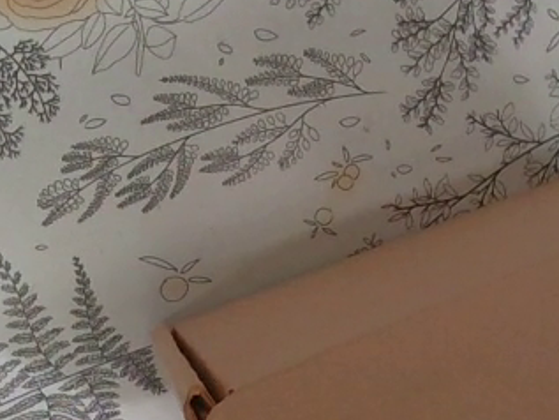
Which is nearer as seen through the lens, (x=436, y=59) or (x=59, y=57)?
(x=59, y=57)

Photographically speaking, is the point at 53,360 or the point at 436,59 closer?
the point at 53,360

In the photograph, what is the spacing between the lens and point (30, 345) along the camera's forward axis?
20.0cm

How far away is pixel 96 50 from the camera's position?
0.667 ft

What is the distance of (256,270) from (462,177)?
0.08 metres

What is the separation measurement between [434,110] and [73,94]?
113 millimetres

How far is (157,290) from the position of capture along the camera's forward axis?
209mm

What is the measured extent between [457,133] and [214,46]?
0.08 m

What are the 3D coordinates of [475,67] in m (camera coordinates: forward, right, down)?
(0.231, 0.064, -0.046)

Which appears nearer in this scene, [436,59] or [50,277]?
[50,277]

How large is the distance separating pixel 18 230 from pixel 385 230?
0.11 metres

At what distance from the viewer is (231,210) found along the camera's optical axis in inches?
8.40

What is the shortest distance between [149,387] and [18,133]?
0.279 feet

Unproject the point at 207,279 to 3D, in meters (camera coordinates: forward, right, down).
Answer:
(0.212, -0.023, 0.022)

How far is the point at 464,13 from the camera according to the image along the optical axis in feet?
0.75

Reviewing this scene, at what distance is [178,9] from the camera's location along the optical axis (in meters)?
0.21

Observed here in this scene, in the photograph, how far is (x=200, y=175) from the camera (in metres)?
0.21

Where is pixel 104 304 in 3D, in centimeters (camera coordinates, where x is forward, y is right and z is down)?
(20.5, -5.3, 2.9)

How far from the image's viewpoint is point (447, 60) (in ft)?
0.75

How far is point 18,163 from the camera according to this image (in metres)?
0.20

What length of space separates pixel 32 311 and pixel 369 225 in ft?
0.35
